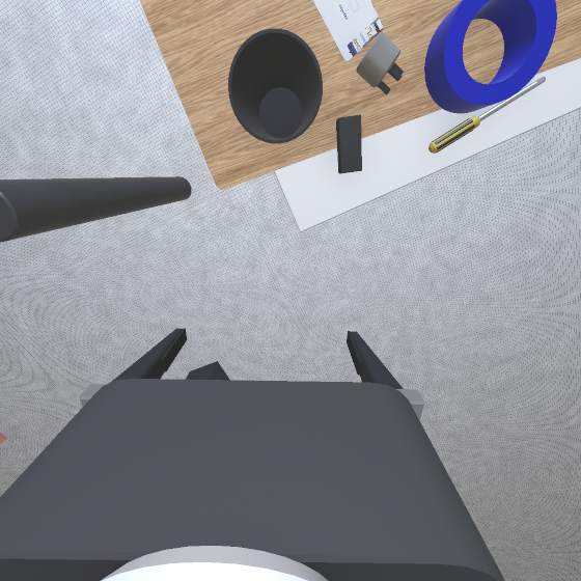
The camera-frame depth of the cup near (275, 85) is 33.8 centimetres.
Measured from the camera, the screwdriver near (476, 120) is 34.7 centimetres away.
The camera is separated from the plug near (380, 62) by 30.3 centimetres.
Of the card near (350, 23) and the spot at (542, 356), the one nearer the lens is the card near (350, 23).
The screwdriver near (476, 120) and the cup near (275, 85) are 26.4 centimetres apart.
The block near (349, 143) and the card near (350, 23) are 13.2 centimetres apart.
